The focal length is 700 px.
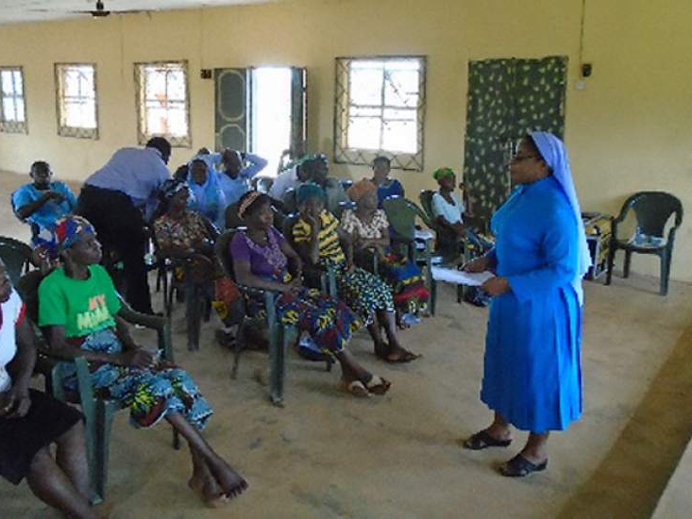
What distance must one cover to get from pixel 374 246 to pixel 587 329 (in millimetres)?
1574

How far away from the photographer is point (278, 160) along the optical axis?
8.73 m

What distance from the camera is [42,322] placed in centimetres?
251

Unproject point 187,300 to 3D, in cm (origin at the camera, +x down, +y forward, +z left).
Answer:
(25, 417, 95)

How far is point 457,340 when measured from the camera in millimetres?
4415

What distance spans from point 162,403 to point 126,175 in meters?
2.12

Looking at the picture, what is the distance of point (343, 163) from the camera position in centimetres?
818

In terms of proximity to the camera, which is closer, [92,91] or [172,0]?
[172,0]

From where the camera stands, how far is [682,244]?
20.1 feet

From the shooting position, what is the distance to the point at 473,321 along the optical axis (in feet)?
15.8

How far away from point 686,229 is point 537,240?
4.17m

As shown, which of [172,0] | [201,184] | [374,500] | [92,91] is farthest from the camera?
[92,91]

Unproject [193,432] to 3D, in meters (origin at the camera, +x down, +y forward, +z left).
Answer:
(0.63, 2.51, 0.55)

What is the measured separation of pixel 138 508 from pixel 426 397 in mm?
1551

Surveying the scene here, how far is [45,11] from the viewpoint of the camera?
10081 millimetres

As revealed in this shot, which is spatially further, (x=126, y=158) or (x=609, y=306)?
(x=609, y=306)

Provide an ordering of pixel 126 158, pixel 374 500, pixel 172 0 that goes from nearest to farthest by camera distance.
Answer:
pixel 374 500 < pixel 126 158 < pixel 172 0

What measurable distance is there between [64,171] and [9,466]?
10947 mm

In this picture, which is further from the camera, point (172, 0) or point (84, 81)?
point (84, 81)

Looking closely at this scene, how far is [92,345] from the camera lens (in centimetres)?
269

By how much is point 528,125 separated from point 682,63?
4.63 feet

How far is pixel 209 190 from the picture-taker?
5.17m

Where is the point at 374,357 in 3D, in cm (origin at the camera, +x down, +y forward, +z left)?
(57, 407, -17)
